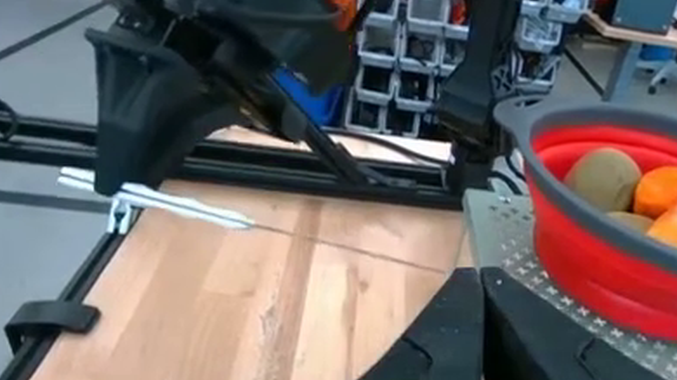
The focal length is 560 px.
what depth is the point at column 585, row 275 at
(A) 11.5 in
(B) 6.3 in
(A)
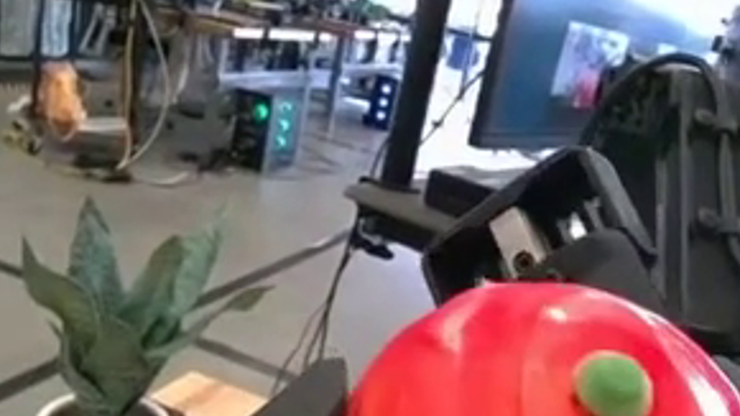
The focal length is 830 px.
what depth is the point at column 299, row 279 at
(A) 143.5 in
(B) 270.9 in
(A)
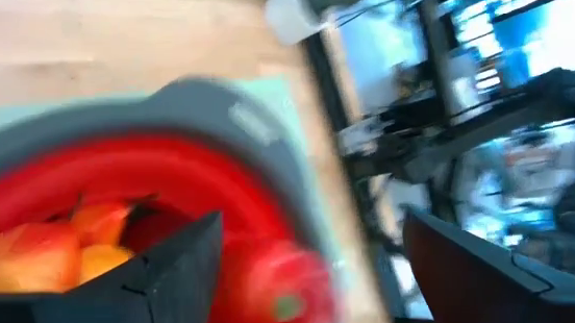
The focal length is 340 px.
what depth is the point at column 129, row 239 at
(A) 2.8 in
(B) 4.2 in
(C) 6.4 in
(C)
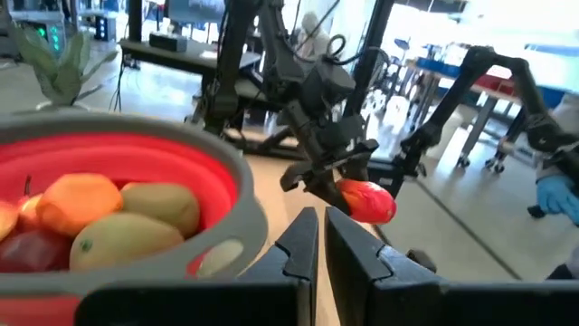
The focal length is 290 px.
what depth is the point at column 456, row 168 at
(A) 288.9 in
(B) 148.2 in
(B)
